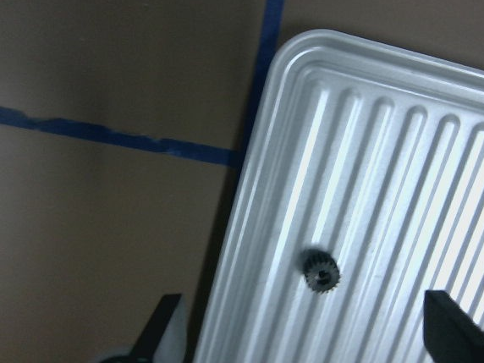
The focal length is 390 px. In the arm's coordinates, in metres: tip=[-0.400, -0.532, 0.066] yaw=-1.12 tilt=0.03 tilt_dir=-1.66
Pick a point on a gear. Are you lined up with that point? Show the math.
Gear: at (320, 269)
Spot straight below the gripper: (288, 237)
Gap right in the image ≈ 0.018 m
Gap up in the image ≈ -0.016 m
Image right, in the arm's axes = (cos(yaw), sin(yaw)) = (cos(-1.12), sin(-1.12)) = (0.436, -0.900)
Image up, in the arm's axes = (-sin(yaw), cos(yaw)) = (0.900, 0.436)
Move = gap right × image right + gap up × image up = 0.018 × (0.436, -0.900) + (-0.016) × (0.900, 0.436) = (-0.007, -0.023) m
Goal = tip + move = (-0.400, -0.532) + (-0.007, -0.023) = (-0.407, -0.555) m
Distance to move = √((-0.007)² + (-0.023)²) = 0.024 m
Lined up (within 0.02 m)? 0.024 ≥ 0.02, so no
